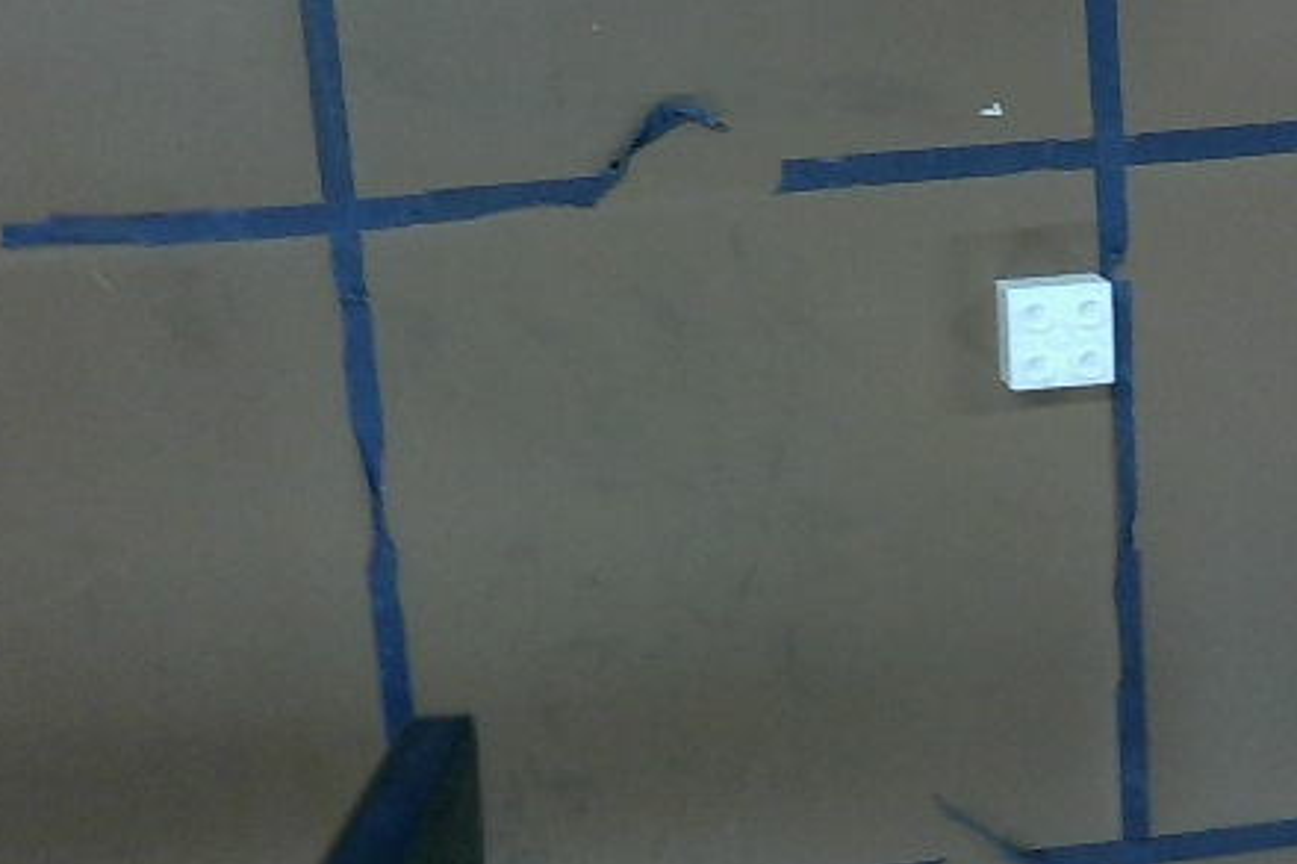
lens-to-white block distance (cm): 41.6
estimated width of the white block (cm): 3.4
